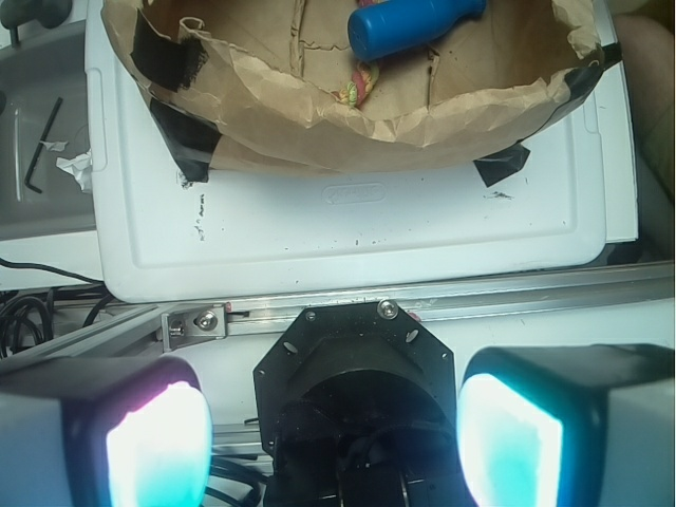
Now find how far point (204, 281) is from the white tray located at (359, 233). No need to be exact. approx 14 cm
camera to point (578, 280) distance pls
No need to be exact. The camera is 28 cm from point (578, 280).
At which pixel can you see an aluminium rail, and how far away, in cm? (528, 297), 28 cm
